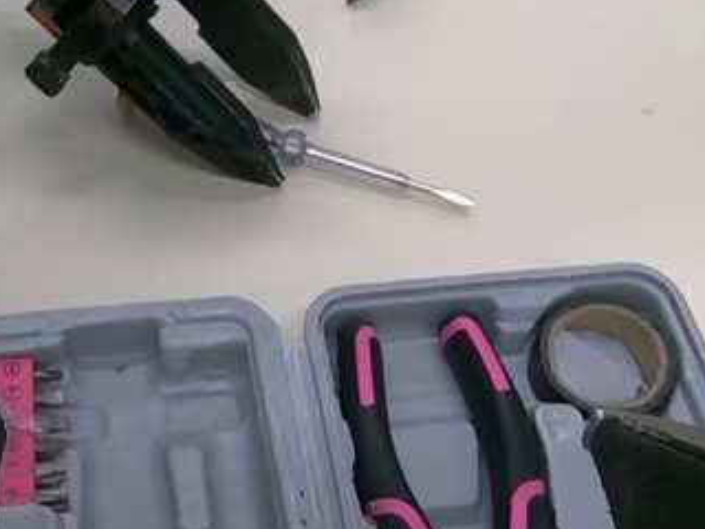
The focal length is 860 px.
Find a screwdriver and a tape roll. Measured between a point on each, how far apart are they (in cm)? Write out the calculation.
Screwdriver: pixel (291, 148), depth ≈ 30.6 cm
Tape roll: pixel (615, 320), depth ≈ 26.9 cm
Gap in the image plane ≈ 11.8 cm
Depth gap = 30.6 - 26.9 = 3.7 cm
Straight-line distance = √(gap in the image plane² + depth gap²) = √(11.8² + 3.7²) = 12.4 cm
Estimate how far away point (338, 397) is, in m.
0.254
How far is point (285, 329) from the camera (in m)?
0.274
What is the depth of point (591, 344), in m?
0.267
